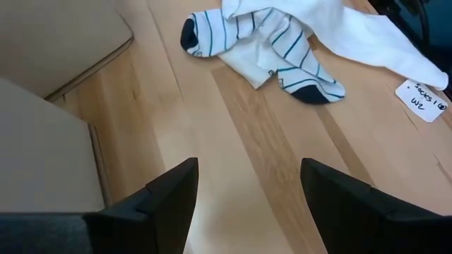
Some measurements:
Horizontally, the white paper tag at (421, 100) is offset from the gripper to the right.
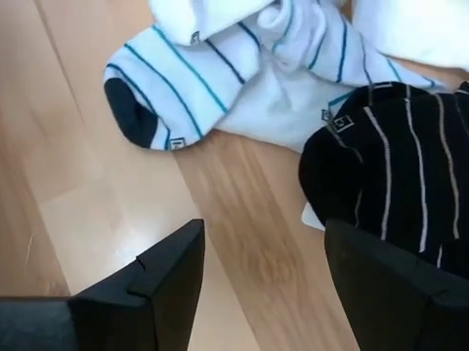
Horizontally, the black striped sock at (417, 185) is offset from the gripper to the right.
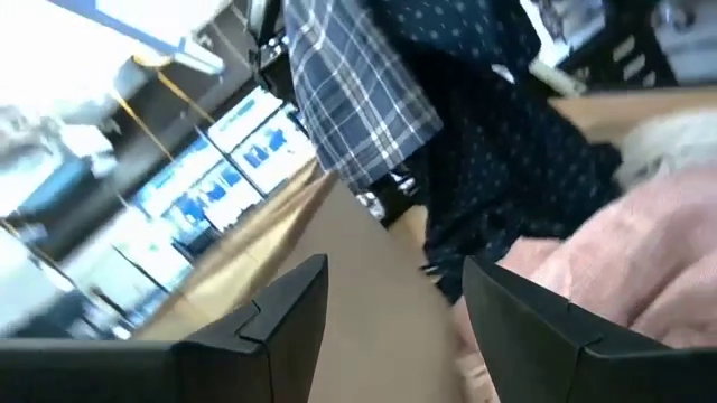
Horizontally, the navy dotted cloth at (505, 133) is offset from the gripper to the right.
